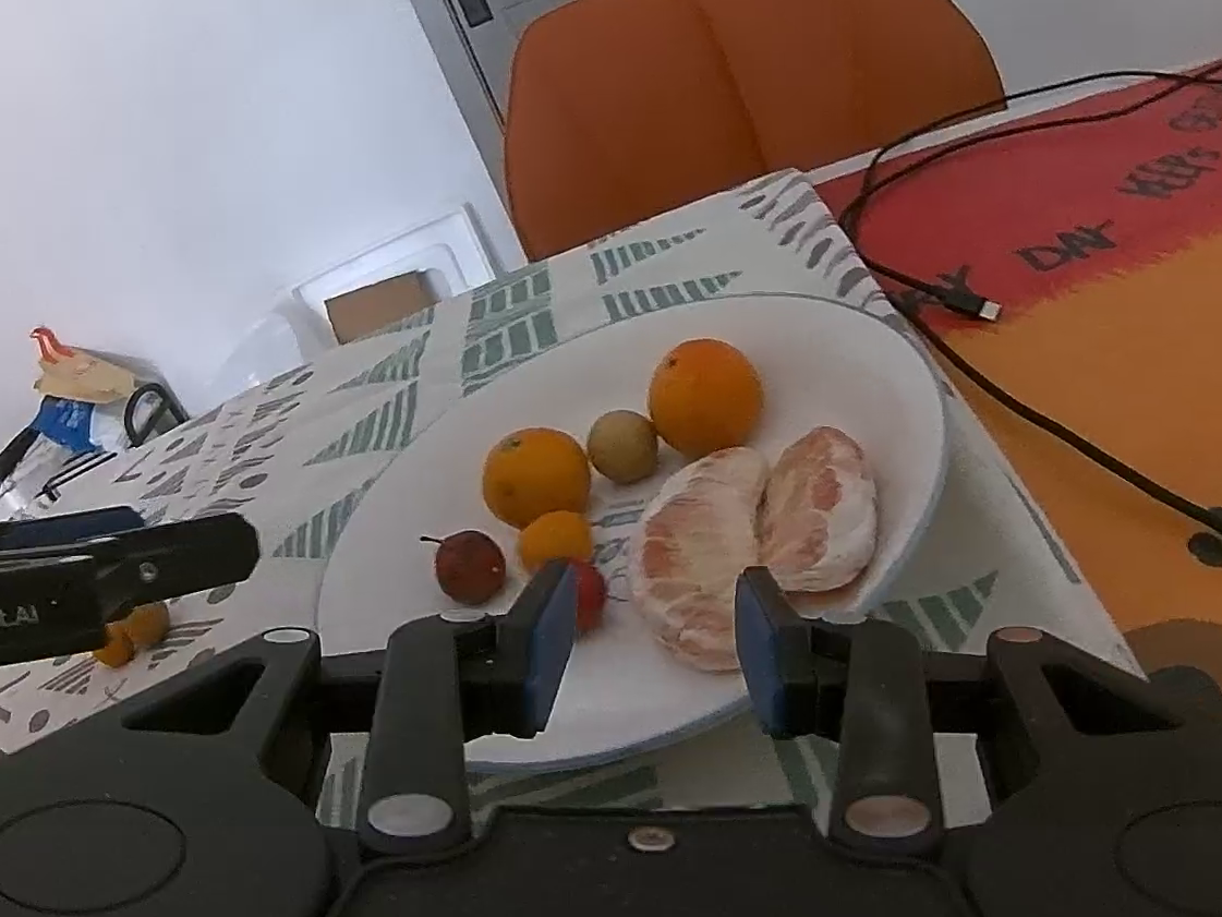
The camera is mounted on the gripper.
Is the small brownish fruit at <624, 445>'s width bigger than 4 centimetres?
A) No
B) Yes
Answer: A)
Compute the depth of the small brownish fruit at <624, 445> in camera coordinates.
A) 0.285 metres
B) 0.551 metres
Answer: A)
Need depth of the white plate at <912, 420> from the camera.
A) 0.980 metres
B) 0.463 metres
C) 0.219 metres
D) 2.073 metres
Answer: C)
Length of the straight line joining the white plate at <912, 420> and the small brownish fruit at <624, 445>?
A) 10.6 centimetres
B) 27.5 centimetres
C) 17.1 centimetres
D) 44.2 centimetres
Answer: A)
